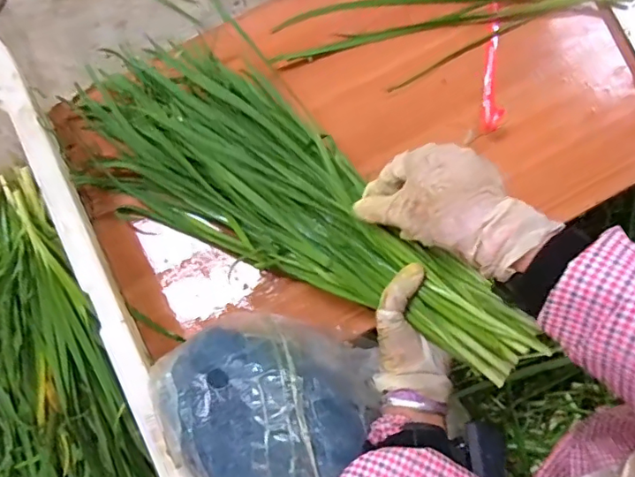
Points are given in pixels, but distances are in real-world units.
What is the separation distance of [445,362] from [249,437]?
18.0 centimetres

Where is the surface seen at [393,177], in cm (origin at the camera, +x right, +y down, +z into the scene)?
(6.4, -5.0, 44.1)

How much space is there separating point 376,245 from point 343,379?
11.7cm

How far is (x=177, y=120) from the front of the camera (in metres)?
0.528

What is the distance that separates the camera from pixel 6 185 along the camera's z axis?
63.4 cm

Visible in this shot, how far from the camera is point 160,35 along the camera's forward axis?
92.4cm

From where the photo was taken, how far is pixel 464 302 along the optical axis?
1.410ft

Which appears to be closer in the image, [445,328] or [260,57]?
[445,328]

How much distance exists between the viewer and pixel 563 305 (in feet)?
1.062

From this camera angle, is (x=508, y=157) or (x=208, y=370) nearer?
(x=208, y=370)

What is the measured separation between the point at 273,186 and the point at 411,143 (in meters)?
0.166

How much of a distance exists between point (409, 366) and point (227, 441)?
15.6cm

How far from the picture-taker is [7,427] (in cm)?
67.6

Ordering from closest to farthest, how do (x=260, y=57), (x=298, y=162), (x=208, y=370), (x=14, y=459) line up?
(x=208, y=370), (x=298, y=162), (x=260, y=57), (x=14, y=459)

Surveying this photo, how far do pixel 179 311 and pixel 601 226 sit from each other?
1.634ft

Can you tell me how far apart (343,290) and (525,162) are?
23.9 centimetres

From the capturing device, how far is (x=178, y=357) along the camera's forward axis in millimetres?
392

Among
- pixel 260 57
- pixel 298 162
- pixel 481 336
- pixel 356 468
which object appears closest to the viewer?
pixel 356 468

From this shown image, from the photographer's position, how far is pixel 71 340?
2.065 feet

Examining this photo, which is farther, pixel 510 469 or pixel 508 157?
pixel 510 469

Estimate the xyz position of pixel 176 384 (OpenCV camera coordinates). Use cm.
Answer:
(-10.1, 10.5, 37.8)

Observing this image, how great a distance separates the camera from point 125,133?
55.4 cm

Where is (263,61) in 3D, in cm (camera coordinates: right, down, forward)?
(-5.9, -19.4, 59.1)
